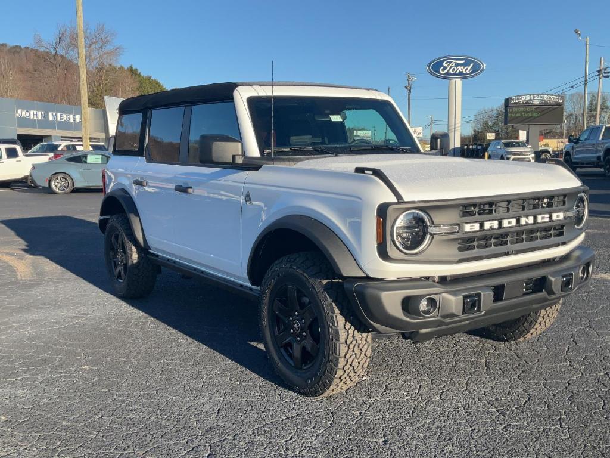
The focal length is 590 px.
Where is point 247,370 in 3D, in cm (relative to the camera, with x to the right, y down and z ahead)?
(-39, 97, 401)

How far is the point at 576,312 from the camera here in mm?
5156

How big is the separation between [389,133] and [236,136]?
1.37 metres

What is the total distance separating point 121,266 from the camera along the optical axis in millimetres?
5898

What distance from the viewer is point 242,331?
4863mm

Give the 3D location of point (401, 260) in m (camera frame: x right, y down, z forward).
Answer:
(0.51, 0.16, 3.08)

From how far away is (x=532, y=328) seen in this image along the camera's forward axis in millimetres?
4309

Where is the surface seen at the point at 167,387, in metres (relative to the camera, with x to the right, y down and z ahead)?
(-0.87, 1.01, 3.73)

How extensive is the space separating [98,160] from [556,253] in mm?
18193

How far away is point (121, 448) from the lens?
2986mm

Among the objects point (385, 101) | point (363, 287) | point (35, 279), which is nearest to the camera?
point (363, 287)

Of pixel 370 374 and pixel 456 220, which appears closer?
pixel 456 220

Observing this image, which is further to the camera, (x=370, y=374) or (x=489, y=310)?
(x=370, y=374)

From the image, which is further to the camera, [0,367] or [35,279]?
[35,279]

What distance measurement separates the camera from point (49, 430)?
3.19m

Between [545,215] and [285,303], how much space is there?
66.5 inches

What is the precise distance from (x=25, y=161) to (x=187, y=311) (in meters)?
19.1

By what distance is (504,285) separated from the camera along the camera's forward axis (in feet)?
10.8

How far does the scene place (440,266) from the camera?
3.15 metres

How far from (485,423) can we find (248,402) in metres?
1.36

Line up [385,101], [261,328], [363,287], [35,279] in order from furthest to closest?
[35,279] → [385,101] → [261,328] → [363,287]

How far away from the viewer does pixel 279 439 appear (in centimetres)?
306

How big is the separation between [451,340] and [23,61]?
73749 mm
